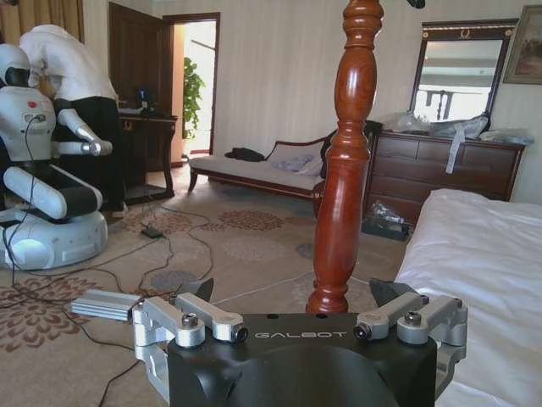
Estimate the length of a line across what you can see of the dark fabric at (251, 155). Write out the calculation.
True size ≈ 41.4 cm
Edges: (231, 151), (264, 158)
Size in the image = sqrt((264 - 231)^2 + (158 - 151)^2) = 34 px
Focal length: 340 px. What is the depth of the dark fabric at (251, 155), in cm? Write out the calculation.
Depth = focal length * true size / size in the image = 340 * 41.4 / 34 = 414.0 cm
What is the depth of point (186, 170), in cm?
482.9
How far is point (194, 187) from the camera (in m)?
3.884
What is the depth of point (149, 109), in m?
3.018
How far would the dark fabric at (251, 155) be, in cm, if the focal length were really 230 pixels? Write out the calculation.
Depth = focal length * true size / size in the image = 230 * 41.4 / 34 = 280.1 cm
